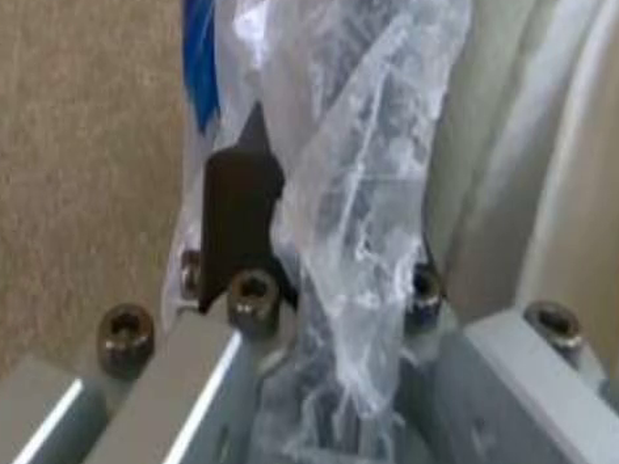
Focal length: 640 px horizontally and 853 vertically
### Please tell me the depth of the spot at (495, 391) as seen from the camera. Answer in cm.
8.7 cm.

### Which is the far one, the spot at (176, 450) or the spot at (382, 421)?
The spot at (382, 421).

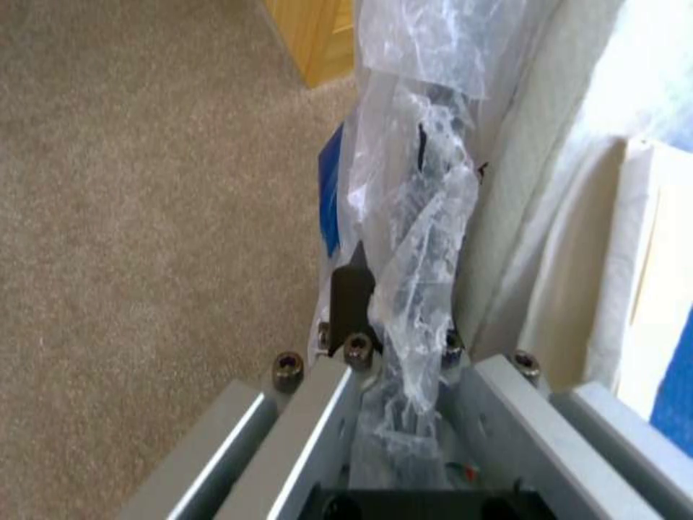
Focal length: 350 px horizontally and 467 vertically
### Please tell me the depth of the spot at (238, 313) as seen from the camera. Answer in cm.
46.3 cm.

### Which is the far one, the spot at (18, 378) or the spot at (37, 149)?
The spot at (37, 149).

